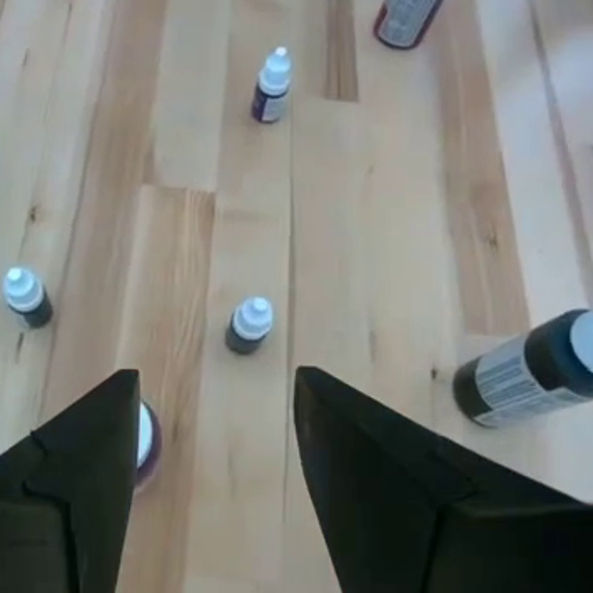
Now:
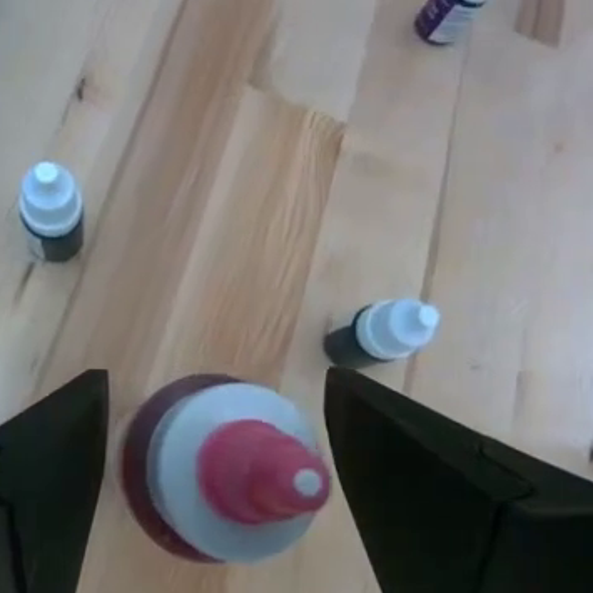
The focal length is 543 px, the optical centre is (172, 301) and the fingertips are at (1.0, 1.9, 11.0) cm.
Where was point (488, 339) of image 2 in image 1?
[344, 314]
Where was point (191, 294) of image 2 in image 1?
[129, 330]
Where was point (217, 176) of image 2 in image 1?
[133, 248]
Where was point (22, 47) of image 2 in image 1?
out of view
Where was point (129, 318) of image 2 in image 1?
[91, 354]
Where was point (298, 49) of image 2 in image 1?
[172, 151]
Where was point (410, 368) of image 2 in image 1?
[289, 344]
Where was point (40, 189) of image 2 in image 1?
[14, 284]
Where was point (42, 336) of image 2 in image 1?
[38, 378]
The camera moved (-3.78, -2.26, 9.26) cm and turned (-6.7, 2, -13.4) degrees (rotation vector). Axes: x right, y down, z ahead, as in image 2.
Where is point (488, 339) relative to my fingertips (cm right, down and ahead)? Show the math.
In image 1: (344, 314)
Lens distortion: small
With the camera's turn undone = (344, 314) rotated by (6.7, -2, 13.4) degrees = (323, 288)
Disparity in x = 323 - 488 = -165 px
Pixels from centre = 323 - 172 = 151 px
Depth = (focal length * move right - pixels from centre * move ahead) / disparity = (543 * (-3.78) - 151 * 9.26) / (-165) = (-2052.54 - 1398.26) / (-165) = -3450.8 / (-165) = 20.9 cm
Right of the camera = (x - centre x) * depth / focal length = (488 - 172) * 20.9 / 543 = 12.2 cm
Down from the camera = (y - centre y) * depth / focal length = (339 - 301) * 20.9 / 543 = 1.5 cm
Offset = (right, down, depth) - fingertips = (12.2, 1.5, 20.9) - (1.0, 1.9, 11.0) = (11.2, -0.4, 9.9) cm
Between the fingers? no
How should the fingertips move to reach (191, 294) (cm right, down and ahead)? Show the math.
In image 1: (129, 330)
Lens distortion: small
With the camera's turn undone = (129, 330) rotated by (6.7, -2, 13.4) degrees = (112, 254)
Disparity in x = 112 - 191 = -79 px
Pixels from centre = 112 - 172 = -60 px
Depth = (focal length * move right - pixels from centre * move ahead) / disparity = (543 * (-3.78) - (-60) * 9.26) / (-79) = (-2052.54 - (-555.6)) / (-79) = -1496.94 / (-79) = 18.9 cm
Right of the camera = (x - centre x) * depth / focal length = (191 - 172) * 18.9 / 543 = 0.7 cm
Down from the camera = (y - centre y) * depth / focal length = (294 - 301) * 18.9 / 543 = -0.2 cm
Offset = (right, down, depth) - fingertips = (0.7, -0.2, 18.9) - (1.0, 1.9, 11.0) = (-0.3, -2.1, 7.9) cm
Between the fingers? no
